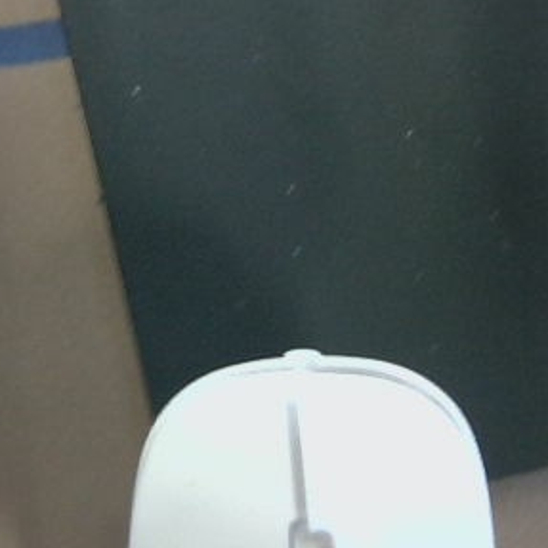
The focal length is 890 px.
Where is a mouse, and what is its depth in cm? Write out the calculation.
Pixel: (310, 516)
Edges: (132, 502), (489, 502)
Apparent span = 489 - 132 = 357 px
True span ≈ 5.3 cm
Distance from the camera = focal length · true span / apparent span = 890 · 5.3 / 357 = 13.2 cm
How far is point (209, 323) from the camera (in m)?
0.211
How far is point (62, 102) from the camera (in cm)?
21.4
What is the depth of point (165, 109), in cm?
21.6
